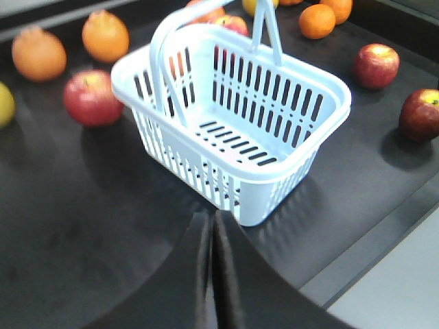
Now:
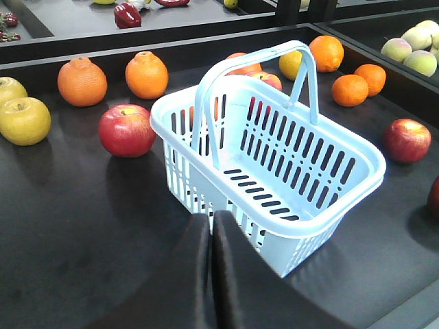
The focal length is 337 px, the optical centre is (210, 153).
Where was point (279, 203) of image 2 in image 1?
[257, 148]
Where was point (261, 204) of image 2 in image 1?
[239, 152]
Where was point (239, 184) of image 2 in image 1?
[215, 136]
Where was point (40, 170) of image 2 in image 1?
[13, 152]
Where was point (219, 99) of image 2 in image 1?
[182, 53]
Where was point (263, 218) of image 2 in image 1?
[235, 167]
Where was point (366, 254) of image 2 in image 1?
[343, 183]
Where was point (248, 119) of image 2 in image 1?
[215, 69]
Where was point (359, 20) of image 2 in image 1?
out of view
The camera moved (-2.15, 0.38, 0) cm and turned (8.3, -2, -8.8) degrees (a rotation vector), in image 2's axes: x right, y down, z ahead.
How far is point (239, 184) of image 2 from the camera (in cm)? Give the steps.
In image 1: (215, 136)
Lens distortion: small
Corrected for the turn = (215, 136) rotated by (-8.3, 2, 8.8) degrees = (226, 187)
Disparity in x = 226 − 239 = -13 px
Pixels from centre = 226 − 210 = 16 px
Depth = (focal length × move right − pixels from centre × move ahead) ÷ disparity = (337 × (-2.15) − 16 × 0) ÷ (-13) = (-724.55 − 0) ÷ (-13) = -724.55 ÷ (-13) = 55.7 cm
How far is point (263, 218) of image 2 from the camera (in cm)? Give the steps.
In image 1: (235, 167)
Lens distortion: small
Corrected for the turn = (235, 167) rotated by (-8.3, 2, 8.8) degrees = (241, 221)
Disparity in x = 241 − 263 = -22 px
Pixels from centre = 241 − 210 = 31 px
Depth = (focal length × move right − pixels from centre × move ahead) ÷ disparity = (337 × (-2.15) − 31 × 0) ÷ (-22) = (-724.55 − 0) ÷ (-22) = -724.55 ÷ (-22) = 32.9 cm
